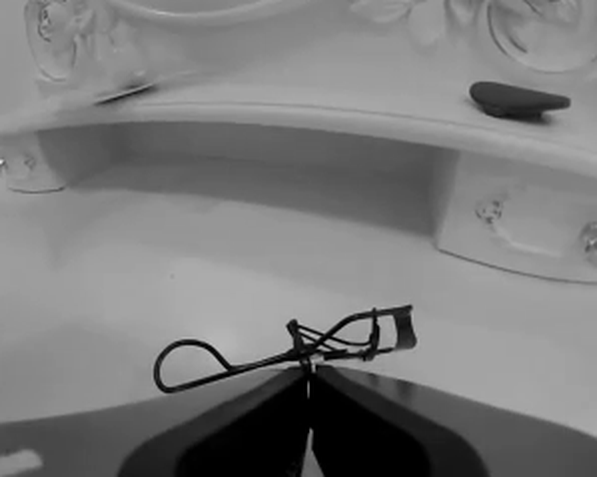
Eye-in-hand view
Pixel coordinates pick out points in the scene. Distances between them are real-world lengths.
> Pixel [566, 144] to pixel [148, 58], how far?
35.9 centimeters
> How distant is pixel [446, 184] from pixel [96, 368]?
21.5 centimeters
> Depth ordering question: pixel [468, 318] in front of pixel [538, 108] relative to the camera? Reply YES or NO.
NO
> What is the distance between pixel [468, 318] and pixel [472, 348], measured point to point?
1.9 centimeters
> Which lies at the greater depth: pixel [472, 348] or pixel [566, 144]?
pixel [472, 348]
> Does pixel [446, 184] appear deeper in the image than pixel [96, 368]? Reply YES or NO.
YES
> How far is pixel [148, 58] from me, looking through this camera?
27.1 centimeters
